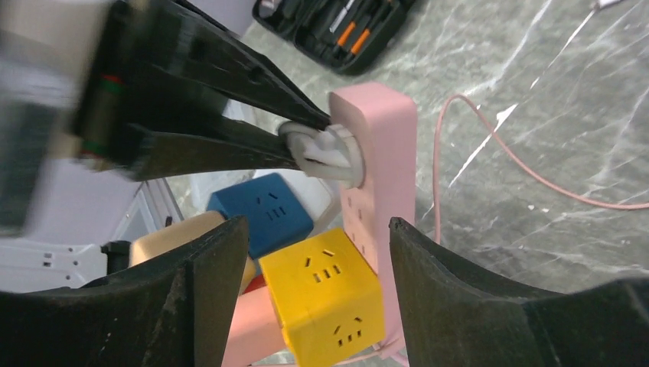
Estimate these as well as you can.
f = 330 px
Question: If you slide a card upward over the picture from the bottom, which of the yellow cube adapter at [323, 284] or the pink socket block at [373, 110] disappears later?
Answer: the pink socket block

Question: Sweeping your gaze down the frame from its upper edge, which would you notice first, the yellow cube adapter at [323, 284] or the pink socket block at [373, 110]?
Answer: the pink socket block

